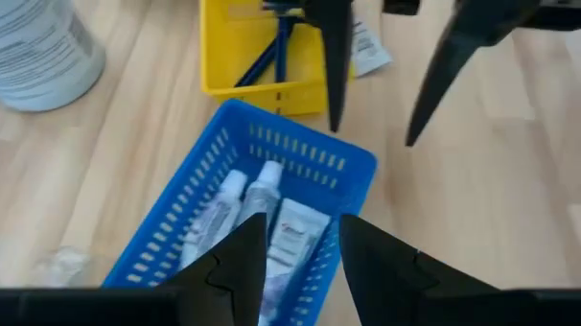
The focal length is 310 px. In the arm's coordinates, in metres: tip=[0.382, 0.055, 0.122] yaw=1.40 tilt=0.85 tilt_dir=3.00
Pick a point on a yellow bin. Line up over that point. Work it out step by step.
Yellow bin: at (239, 28)
Where the gripper would land: (298, 285)
Gap right in the picture ≈ -0.052 m
Gap up in the picture ≈ 0.254 m
Picture right, in the arm's axes = (cos(yaw), sin(yaw)) = (cos(1.40), sin(1.40)) = (0.170, 0.985)
Picture up, in the arm's axes = (-sin(yaw), cos(yaw)) = (-0.985, 0.170)
Move = gap right × picture right + gap up × picture up = -0.052 × (0.170, 0.985) + 0.254 × (-0.985, 0.170) = (-0.259, -0.008) m
New position = tip + move = (0.382, 0.055) + (-0.259, -0.008) = (0.123, 0.047) m
Length of the move = √((-0.259)² + (-0.008)²) = 0.259 m
Already lined up (within 0.02 m)? 0.259 ≥ 0.02, so no
